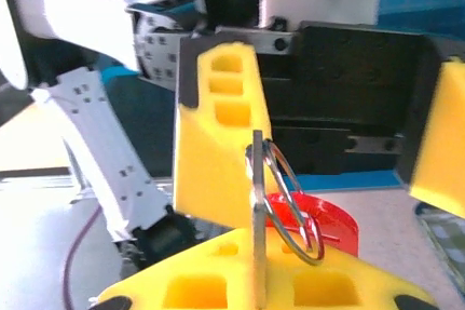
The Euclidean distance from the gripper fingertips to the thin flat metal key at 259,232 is 28mm.
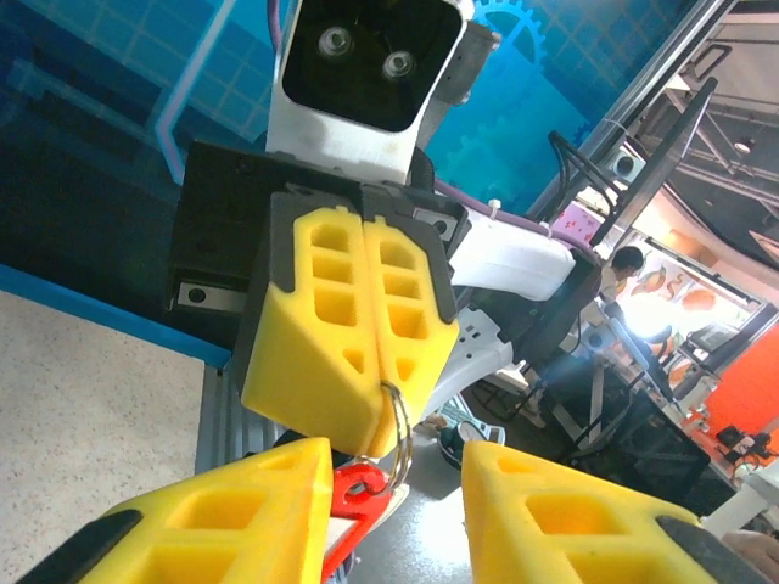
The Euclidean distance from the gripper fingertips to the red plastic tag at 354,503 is 16mm.
